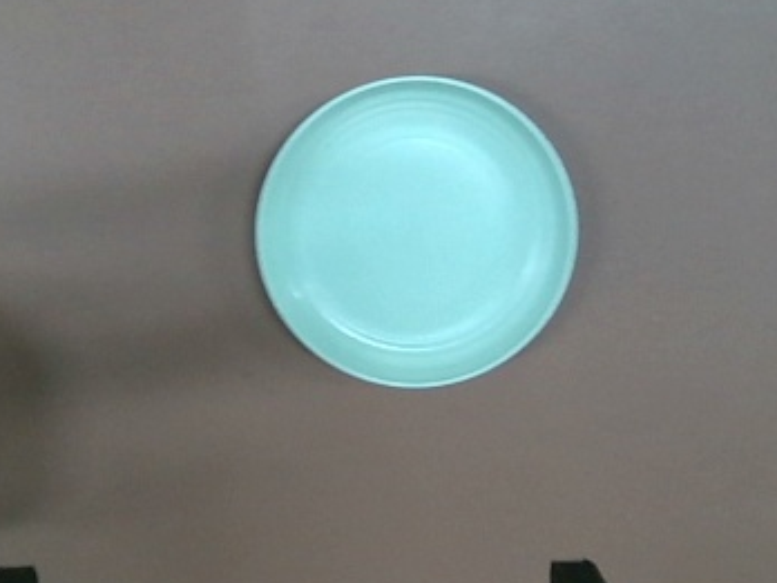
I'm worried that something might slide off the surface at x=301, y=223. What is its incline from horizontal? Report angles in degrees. Approx. 12 degrees
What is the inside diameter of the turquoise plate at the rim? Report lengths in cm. Approx. 18.6 cm
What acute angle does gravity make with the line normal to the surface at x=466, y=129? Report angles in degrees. Approx. 11 degrees
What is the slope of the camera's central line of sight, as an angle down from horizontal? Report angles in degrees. Approx. 75 degrees
